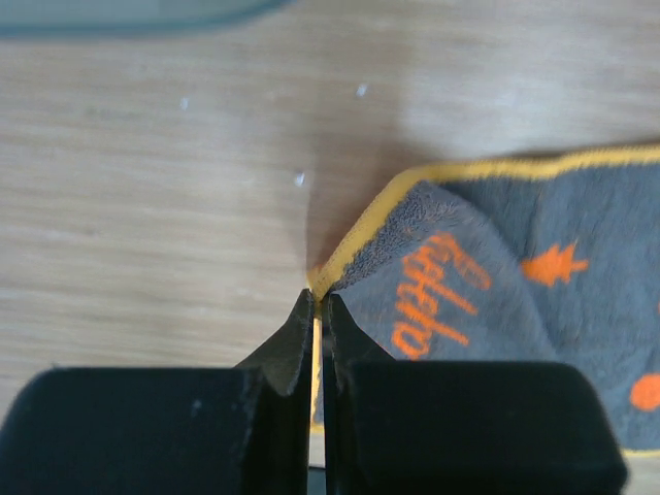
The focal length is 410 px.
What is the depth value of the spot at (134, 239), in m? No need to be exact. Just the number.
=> 0.23
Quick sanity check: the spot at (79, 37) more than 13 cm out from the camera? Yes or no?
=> yes
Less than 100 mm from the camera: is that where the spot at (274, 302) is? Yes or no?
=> no
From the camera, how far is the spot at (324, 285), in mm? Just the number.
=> 155
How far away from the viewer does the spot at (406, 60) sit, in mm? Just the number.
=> 171
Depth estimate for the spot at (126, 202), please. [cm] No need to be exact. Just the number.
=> 22
